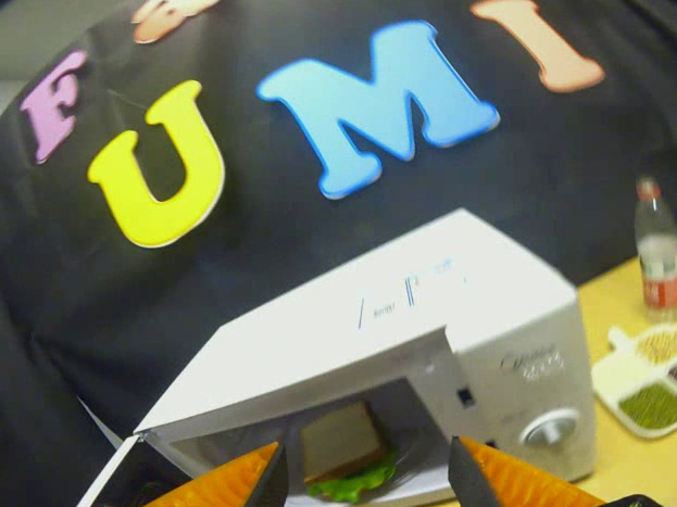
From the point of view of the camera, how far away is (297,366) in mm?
246

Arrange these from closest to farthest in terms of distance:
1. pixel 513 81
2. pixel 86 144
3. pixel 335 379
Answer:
pixel 335 379 < pixel 513 81 < pixel 86 144

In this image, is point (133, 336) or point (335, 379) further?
point (133, 336)

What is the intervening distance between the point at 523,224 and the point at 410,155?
0.240m

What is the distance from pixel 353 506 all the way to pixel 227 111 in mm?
712

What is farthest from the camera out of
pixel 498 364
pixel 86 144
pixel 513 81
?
pixel 86 144

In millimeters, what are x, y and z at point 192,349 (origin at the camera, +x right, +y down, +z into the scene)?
(-303, 212, 645)

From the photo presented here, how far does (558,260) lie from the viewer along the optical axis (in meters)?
0.556

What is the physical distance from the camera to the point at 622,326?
389mm

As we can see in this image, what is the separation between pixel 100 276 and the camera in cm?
62.2

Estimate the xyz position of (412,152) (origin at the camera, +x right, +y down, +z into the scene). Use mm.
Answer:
(121, -197, 559)

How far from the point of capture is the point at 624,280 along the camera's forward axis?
48.7 centimetres

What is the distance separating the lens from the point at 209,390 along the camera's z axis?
28.6 cm

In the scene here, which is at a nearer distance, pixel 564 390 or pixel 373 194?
pixel 564 390

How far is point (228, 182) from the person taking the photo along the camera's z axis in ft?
1.954

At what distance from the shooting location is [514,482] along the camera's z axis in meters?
0.086

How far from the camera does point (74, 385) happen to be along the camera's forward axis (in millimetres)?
573

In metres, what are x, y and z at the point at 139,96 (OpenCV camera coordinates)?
(-0.414, -0.393, 0.574)

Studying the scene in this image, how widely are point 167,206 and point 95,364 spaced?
431mm

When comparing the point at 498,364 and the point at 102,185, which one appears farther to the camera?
the point at 102,185

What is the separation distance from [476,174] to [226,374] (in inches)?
20.17

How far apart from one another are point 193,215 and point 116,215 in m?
0.195

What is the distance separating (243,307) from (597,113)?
81.1 centimetres
